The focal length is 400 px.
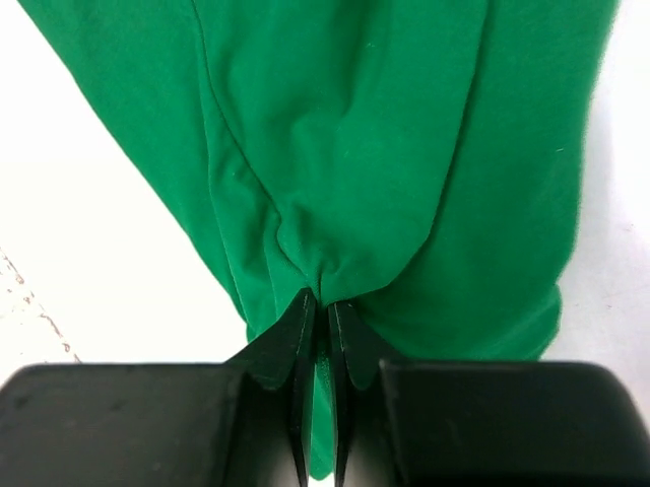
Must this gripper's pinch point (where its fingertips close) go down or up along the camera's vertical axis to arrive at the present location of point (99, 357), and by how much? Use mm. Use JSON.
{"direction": "down", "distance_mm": 69}

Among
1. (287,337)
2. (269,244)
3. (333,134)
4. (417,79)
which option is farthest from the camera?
(269,244)

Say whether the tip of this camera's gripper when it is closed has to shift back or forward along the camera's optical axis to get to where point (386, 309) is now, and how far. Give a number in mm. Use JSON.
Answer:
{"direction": "forward", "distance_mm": 21}

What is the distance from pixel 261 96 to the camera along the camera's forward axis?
16.7 centimetres

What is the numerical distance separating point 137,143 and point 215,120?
0.054 m

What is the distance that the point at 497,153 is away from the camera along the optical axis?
0.144m

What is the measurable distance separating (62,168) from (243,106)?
0.142m

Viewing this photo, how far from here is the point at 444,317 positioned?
0.169m

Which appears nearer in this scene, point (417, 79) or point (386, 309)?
point (417, 79)

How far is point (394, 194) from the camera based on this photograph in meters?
0.159

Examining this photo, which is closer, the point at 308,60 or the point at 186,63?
the point at 308,60

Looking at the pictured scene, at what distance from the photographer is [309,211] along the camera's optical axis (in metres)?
0.178

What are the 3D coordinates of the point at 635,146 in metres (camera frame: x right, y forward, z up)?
(0.109, 0.137, 0.033)

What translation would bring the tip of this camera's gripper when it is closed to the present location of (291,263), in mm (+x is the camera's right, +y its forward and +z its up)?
(-13, 29, 11)

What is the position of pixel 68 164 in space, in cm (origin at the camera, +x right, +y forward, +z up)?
(-15.3, 23.9, 4.7)

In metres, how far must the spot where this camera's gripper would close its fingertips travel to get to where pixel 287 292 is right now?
0.030

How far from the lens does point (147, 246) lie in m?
0.241

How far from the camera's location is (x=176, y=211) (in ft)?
0.693

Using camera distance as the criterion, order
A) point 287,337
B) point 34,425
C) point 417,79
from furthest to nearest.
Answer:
point 417,79, point 287,337, point 34,425

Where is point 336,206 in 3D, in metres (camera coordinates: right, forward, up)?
(0.007, 0.171, 0.015)

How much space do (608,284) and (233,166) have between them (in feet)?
0.546

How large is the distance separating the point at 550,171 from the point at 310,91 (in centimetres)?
9.6

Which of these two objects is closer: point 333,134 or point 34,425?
point 34,425

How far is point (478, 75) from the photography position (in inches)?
5.45

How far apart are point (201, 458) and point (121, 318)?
0.914ft

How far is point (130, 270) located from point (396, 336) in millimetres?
177

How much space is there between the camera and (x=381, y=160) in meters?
0.158
